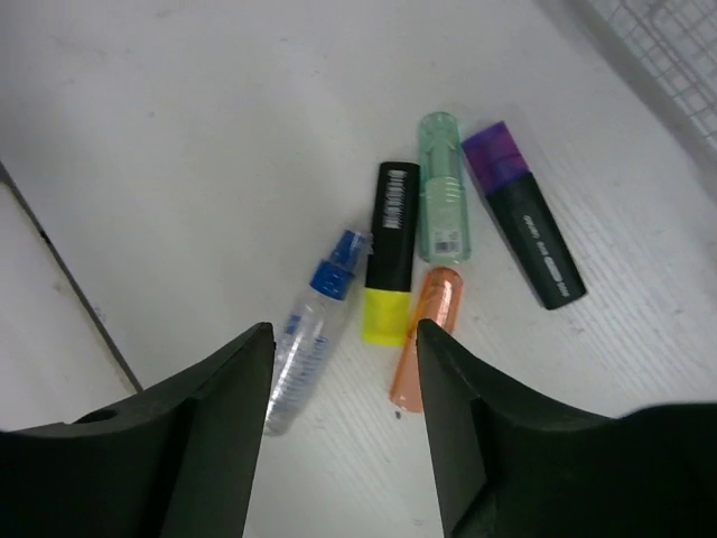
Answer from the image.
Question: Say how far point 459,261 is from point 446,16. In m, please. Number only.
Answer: 0.140

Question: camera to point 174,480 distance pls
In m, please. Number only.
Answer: 0.066

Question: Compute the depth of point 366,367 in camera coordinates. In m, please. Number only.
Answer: 0.273

